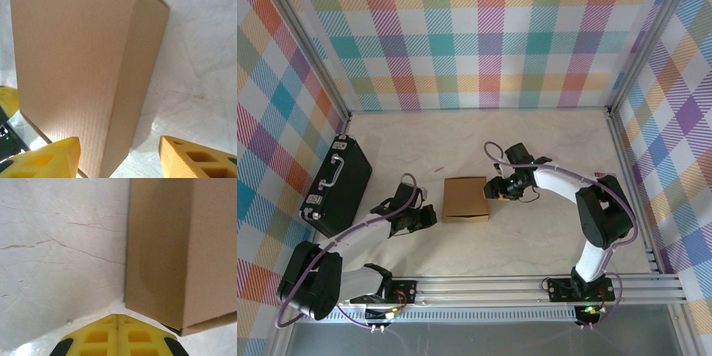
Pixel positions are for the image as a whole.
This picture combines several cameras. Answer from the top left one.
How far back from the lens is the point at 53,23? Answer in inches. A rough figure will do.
That's 4 inches.

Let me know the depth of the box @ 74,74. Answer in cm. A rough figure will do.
That's 11 centimetres.

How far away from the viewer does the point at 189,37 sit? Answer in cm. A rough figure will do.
The point at 189,37 sits about 11 centimetres away.

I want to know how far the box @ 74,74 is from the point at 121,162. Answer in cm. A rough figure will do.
Approximately 10 centimetres.

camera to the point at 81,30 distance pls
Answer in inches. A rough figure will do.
4 inches.

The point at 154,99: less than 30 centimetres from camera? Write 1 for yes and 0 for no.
1

